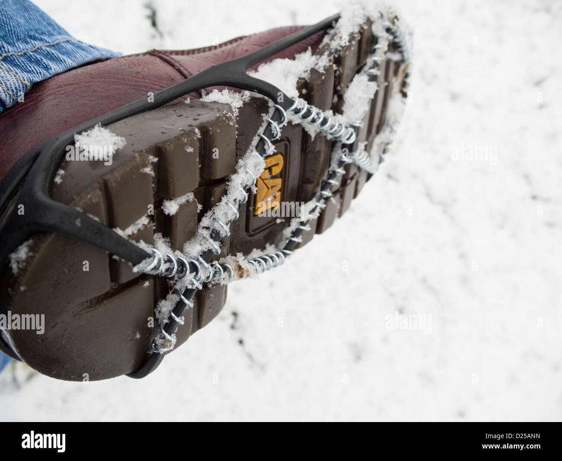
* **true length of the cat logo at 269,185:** 3.2 centimeters
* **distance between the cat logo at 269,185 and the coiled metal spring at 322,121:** 4.4 centimeters
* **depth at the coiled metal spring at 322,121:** 40.9 centimeters
